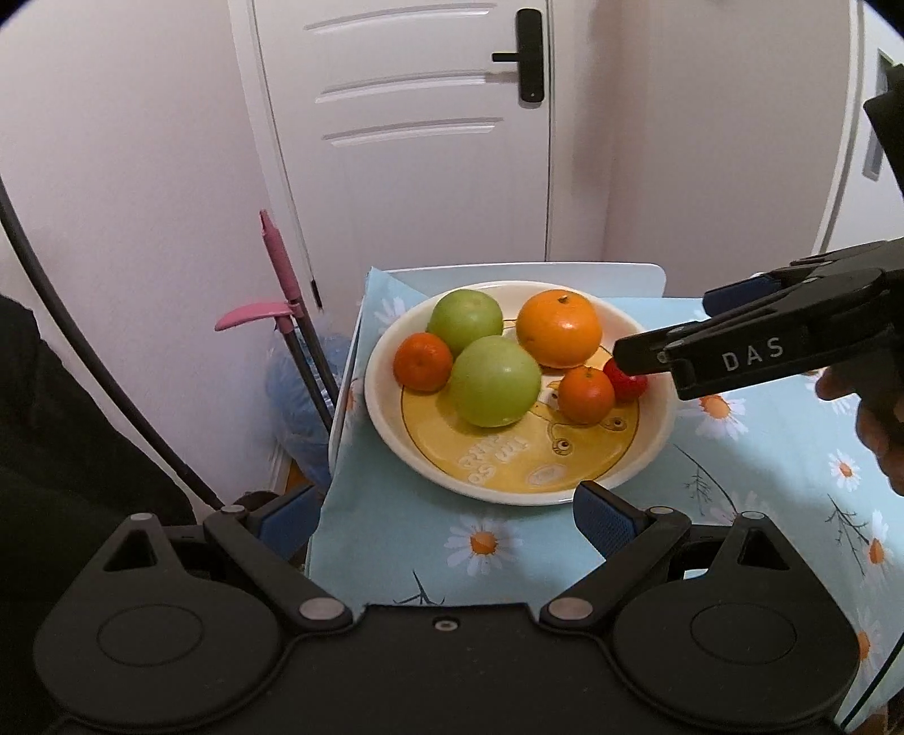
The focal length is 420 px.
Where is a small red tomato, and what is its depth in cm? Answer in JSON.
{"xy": [629, 386], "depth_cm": 25.6}
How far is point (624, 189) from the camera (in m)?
1.011
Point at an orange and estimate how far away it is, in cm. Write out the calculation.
Location: (560, 330)
Edges: (530, 298), (589, 357)
Size in pixels = sqrt((589 - 530)^2 + (357 - 298)^2) = 83 px
Real size: about 5.8 cm
Depth = focal length * real size / size in pixels = 420 * 5.8 / 83 = 29.3 cm
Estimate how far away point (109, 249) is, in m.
0.496
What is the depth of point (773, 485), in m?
0.221
